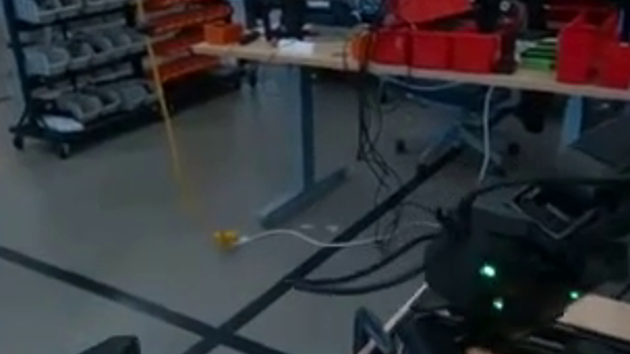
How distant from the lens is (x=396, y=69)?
8.548 feet

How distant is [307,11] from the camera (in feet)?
9.63

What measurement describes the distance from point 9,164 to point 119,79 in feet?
2.75

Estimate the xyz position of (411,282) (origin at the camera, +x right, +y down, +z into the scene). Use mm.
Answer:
(366, 406, 2541)

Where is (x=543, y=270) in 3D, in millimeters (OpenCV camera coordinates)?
(169, 70, 495)

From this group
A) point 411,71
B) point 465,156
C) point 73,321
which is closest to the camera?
point 73,321

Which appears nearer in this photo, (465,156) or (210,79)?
(465,156)

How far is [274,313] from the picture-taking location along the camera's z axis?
234.8 centimetres

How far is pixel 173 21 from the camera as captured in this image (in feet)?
14.44

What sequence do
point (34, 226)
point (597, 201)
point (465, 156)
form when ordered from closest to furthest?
point (597, 201) → point (34, 226) → point (465, 156)

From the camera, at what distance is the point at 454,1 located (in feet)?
8.86

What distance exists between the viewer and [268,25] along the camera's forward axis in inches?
117.43

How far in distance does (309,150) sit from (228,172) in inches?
24.50

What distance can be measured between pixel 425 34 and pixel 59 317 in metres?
1.68

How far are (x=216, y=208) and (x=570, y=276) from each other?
2.79 metres

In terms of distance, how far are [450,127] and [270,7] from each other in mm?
1277

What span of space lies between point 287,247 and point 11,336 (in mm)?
1120

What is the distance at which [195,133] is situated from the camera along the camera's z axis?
4.21 meters

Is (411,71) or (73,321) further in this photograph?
(411,71)

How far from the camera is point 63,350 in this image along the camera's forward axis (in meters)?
2.15

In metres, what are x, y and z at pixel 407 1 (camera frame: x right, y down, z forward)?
(0.339, -0.642, 2.587)

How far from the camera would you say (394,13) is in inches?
101.79

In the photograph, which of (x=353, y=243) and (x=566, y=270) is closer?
(x=566, y=270)
